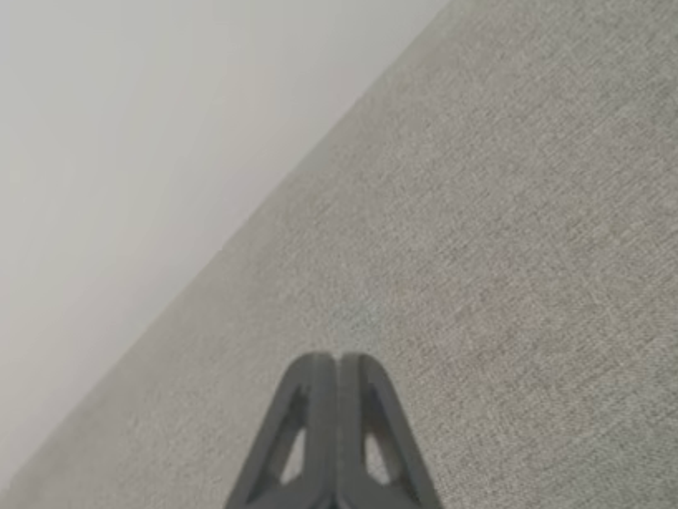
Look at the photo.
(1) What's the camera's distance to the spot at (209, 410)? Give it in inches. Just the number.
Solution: 13.9
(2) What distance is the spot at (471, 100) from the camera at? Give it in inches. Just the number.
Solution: 12.4
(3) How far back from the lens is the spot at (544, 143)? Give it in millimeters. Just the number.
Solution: 260
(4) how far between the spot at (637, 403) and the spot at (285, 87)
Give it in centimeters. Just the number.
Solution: 39.1
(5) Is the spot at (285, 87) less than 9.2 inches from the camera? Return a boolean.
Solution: False
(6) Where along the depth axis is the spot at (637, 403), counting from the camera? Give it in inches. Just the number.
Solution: 7.4
